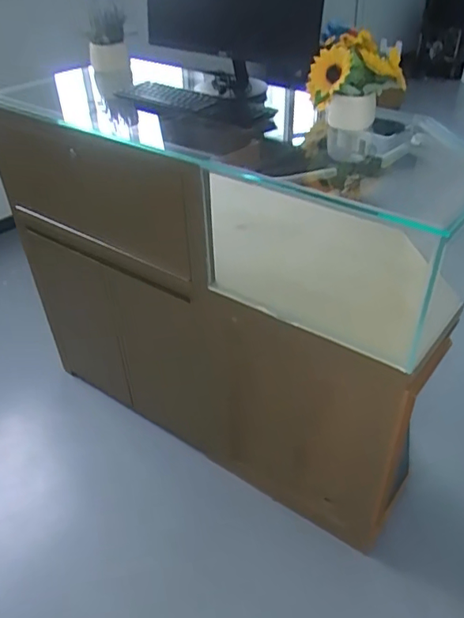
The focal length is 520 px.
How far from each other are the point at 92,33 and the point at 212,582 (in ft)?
5.917

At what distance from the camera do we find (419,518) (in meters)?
1.524

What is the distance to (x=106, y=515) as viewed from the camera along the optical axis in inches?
68.99

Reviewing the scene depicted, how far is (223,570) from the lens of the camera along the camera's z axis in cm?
160.5

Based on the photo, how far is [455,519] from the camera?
146.5 centimetres

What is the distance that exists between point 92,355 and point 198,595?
3.008ft

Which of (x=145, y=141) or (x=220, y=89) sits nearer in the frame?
(x=220, y=89)

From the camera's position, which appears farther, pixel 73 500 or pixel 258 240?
pixel 73 500

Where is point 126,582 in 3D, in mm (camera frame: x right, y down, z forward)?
(-340, 886, 1635)

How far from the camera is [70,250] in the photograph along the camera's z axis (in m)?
1.623

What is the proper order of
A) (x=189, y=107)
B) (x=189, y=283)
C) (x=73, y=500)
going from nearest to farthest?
(x=189, y=283) → (x=189, y=107) → (x=73, y=500)

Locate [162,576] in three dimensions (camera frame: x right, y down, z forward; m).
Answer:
(-0.226, 0.868, 1.635)

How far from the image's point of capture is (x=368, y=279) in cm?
166.0

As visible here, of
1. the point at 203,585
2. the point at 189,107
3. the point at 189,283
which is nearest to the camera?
the point at 189,283

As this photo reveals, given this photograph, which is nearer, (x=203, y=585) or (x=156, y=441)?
(x=203, y=585)

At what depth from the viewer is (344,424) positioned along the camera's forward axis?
125.3cm

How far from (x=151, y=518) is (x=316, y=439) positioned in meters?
0.720

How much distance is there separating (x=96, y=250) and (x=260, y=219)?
48.6 cm

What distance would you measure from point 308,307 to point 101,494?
963 millimetres

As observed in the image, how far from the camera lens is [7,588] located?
1.655 metres

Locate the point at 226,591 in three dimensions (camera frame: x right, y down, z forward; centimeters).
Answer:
(-1.8, 88.8, 156.9)

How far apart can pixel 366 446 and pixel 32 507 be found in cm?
121.0

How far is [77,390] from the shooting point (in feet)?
6.645
